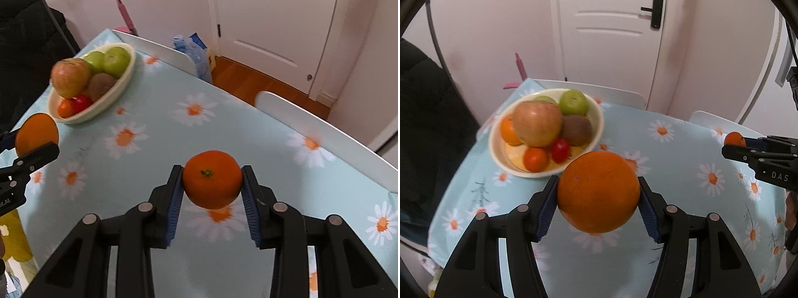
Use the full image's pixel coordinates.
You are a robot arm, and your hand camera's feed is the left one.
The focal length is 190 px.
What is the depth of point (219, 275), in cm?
13.4
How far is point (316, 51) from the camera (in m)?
0.91
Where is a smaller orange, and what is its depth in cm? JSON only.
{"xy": [211, 178], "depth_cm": 9.7}
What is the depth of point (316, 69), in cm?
99.1
